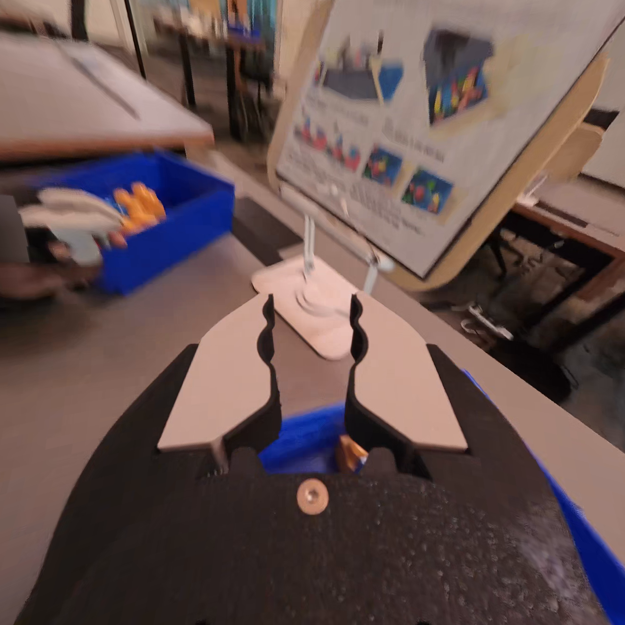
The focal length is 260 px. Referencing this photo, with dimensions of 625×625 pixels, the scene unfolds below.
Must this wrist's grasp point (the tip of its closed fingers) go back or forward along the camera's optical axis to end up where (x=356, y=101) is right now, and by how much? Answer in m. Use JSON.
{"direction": "forward", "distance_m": 0.166}

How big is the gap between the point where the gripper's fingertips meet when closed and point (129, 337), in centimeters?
35.0

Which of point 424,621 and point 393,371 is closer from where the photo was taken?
point 424,621

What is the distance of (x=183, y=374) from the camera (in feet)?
0.264

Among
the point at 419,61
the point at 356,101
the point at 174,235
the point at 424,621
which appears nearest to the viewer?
the point at 424,621

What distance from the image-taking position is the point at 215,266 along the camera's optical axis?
0.505m

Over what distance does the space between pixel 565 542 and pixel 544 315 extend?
201.8 cm

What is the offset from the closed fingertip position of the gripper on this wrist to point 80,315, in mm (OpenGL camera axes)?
(-340, -13, -240)

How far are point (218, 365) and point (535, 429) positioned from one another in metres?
0.492

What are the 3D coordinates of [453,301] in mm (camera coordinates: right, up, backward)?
(925, 72, -1724)

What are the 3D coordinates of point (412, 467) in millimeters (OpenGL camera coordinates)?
(24, -38, -64)

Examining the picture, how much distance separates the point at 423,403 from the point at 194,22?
380.8 cm

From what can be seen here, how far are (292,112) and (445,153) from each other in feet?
0.763

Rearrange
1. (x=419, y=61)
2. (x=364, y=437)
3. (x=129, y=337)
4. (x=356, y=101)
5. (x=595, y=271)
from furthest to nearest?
1. (x=595, y=271)
2. (x=129, y=337)
3. (x=356, y=101)
4. (x=419, y=61)
5. (x=364, y=437)

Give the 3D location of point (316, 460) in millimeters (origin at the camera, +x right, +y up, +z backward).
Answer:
(5, -172, -306)

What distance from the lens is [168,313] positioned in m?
0.414

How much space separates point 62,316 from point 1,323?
0.065 m

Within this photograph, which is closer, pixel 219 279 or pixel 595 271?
pixel 219 279

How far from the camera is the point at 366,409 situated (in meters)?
0.070

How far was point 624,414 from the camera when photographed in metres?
1.324

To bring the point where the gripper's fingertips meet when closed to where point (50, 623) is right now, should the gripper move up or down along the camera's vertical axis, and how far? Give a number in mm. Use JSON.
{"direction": "down", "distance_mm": 55}

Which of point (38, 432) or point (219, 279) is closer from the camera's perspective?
point (38, 432)

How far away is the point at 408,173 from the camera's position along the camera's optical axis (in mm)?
284

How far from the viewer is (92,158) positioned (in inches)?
27.28

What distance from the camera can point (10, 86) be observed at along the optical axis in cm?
77.4

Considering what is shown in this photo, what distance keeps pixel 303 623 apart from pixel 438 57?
0.379 metres

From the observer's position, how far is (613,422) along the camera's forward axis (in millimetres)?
1280
